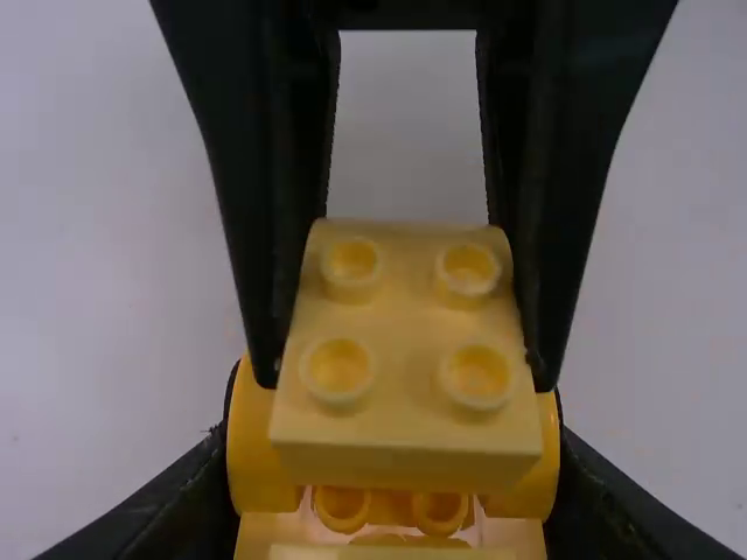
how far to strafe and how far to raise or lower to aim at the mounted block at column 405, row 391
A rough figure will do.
0 centimeters to the right, 3 centimeters up
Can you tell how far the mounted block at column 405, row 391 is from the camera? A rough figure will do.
about 6 centimeters
